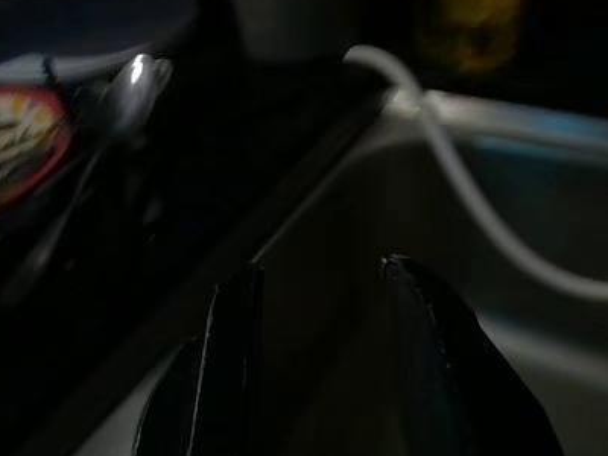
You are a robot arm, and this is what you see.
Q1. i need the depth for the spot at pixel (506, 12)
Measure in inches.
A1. 16.6 in

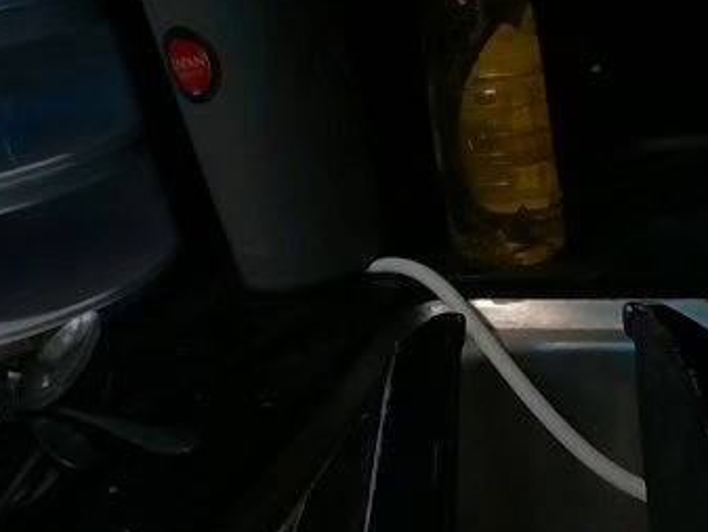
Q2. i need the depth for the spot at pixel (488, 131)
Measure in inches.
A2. 19.7 in

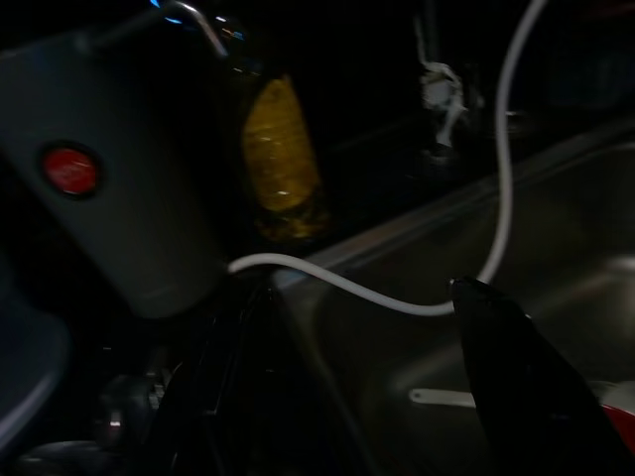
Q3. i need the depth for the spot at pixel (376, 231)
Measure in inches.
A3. 16.7 in

